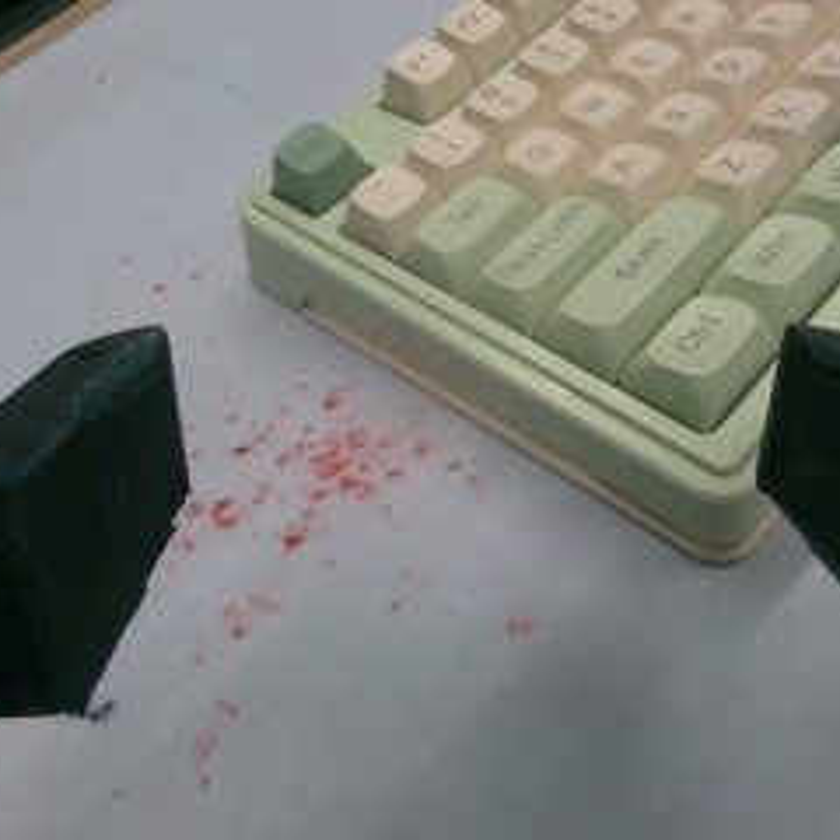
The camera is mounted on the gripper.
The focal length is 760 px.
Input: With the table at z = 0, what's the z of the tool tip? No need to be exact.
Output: 5 cm
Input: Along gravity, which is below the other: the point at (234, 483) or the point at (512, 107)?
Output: The point at (234, 483)
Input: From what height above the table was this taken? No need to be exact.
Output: 13 cm
